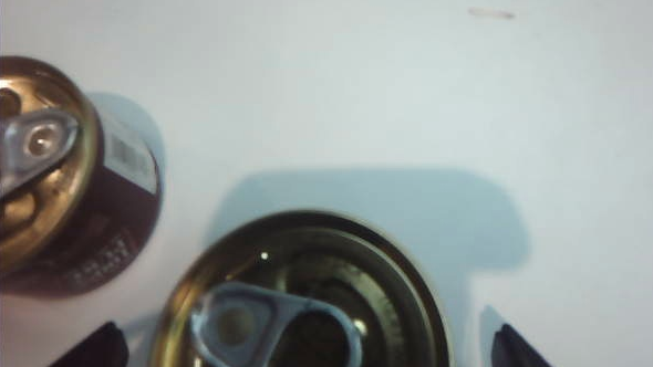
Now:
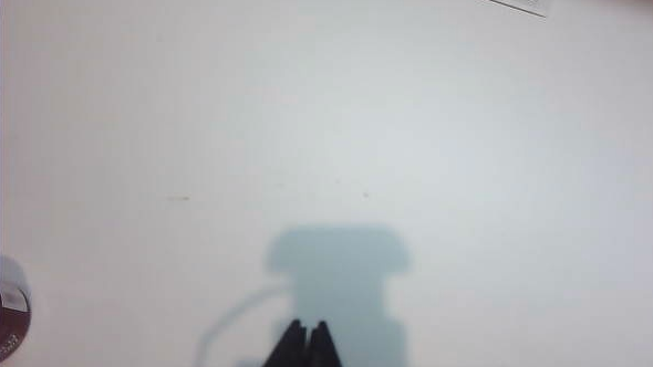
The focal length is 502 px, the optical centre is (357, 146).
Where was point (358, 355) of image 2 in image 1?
out of view
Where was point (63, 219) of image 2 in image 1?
[241, 26]
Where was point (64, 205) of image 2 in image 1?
out of view
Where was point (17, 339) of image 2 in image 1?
[124, 251]
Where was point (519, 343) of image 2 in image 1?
out of view
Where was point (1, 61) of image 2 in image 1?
out of view
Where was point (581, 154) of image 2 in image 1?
out of view
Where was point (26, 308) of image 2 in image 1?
[152, 186]
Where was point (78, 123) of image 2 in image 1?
out of view
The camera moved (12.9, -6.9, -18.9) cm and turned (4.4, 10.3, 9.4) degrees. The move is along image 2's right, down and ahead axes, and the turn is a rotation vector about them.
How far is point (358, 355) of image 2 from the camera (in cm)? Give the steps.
Match in image 1: out of view, so can't triangulate
Estimated depth: about 31.5 cm
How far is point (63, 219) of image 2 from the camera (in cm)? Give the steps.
Match in image 1: (241, 26)
Lens distortion: small
Without the rotation = (241, 26) rotated by (-4.4, -10.3, -9.4) degrees = (127, 89)
Shift in y = 89 - 219 = -130 px
Pixels from centre = 89 - 146 = -57 px
Depth = (focal length * move down - pixels from centre * move ahead) / shift = (502 * (-6.9) - (-57) * (-18.9)) / (-130) = (-3463.8 - 1077.3) / (-130) = -4541.1 / (-130) = 34.9 cm
